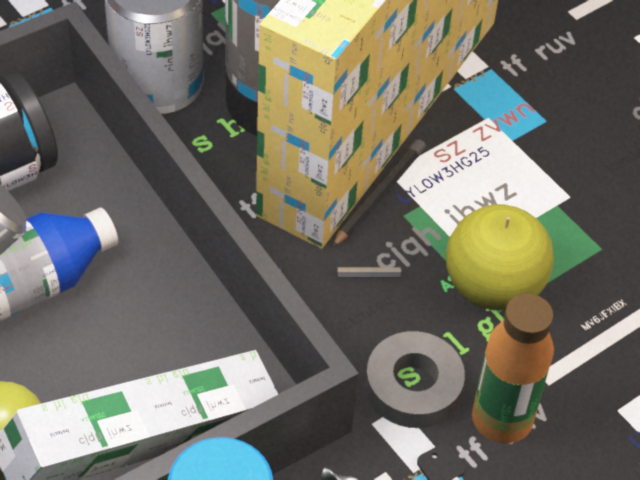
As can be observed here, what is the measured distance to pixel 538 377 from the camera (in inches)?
41.35

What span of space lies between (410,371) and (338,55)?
24.1 cm

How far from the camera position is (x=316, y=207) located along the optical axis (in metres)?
1.172

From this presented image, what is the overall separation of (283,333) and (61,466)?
7.99 inches

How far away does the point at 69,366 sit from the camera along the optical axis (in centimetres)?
113.1

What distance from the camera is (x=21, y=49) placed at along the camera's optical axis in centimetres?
123.4

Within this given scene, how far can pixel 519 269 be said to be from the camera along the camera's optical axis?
3.703 ft

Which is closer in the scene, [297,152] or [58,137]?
[297,152]

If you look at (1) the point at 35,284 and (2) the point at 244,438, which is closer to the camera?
(2) the point at 244,438

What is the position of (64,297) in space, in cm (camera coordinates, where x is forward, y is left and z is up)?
(116.7, 18.6, -4.2)

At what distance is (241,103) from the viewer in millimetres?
1255

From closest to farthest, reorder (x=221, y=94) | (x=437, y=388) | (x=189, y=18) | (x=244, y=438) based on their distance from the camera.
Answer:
(x=244, y=438) → (x=437, y=388) → (x=189, y=18) → (x=221, y=94)

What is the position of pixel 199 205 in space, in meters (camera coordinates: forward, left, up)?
(1.150, 0.086, 0.025)

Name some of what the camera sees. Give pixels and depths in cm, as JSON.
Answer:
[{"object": "box", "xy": [129, 420], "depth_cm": 100.2}]

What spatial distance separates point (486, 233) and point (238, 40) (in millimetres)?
240

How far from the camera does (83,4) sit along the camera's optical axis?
4.440 ft

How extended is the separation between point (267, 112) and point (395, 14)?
11.2 centimetres

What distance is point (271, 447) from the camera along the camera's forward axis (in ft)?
3.471
